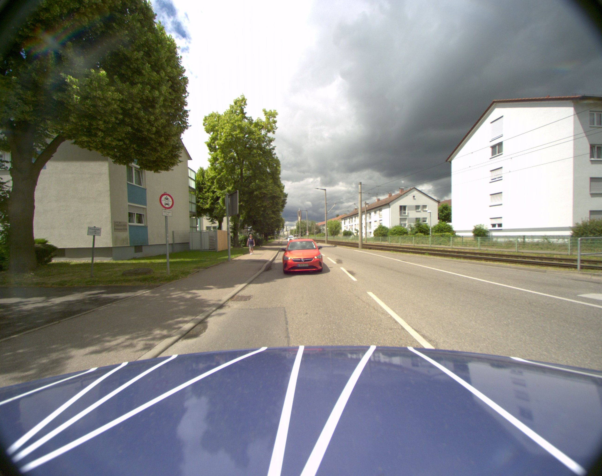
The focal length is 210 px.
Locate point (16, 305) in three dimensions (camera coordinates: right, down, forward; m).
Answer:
(-7.26, 1.64, 5.38)

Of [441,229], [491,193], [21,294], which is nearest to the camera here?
[21,294]

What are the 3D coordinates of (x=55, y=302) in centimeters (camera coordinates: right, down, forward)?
(-648, 163, 555)

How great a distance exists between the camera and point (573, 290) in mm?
5633

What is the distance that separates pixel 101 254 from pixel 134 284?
7.46 m

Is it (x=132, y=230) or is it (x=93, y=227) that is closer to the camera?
(x=93, y=227)

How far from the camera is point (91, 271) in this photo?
931 cm

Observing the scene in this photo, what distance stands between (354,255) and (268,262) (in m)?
6.98

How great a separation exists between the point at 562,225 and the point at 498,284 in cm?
1989

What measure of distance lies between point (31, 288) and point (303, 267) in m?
8.93

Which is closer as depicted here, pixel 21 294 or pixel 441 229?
pixel 21 294

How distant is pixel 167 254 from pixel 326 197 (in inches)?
1025

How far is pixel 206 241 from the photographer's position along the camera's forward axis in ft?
63.3

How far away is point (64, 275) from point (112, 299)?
478cm

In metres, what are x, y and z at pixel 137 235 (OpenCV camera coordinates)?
(-10.86, -0.32, 13.91)

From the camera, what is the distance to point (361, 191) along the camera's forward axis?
21390mm

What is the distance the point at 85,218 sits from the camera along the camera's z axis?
11.8 meters

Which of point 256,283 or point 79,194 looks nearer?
point 256,283

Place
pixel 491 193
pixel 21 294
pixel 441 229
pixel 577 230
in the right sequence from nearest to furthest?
pixel 21 294
pixel 577 230
pixel 491 193
pixel 441 229

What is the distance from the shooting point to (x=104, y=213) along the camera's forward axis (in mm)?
11774

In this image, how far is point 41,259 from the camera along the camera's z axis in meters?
9.31

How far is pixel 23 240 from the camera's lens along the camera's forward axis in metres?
7.53

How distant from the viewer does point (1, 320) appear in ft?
14.3
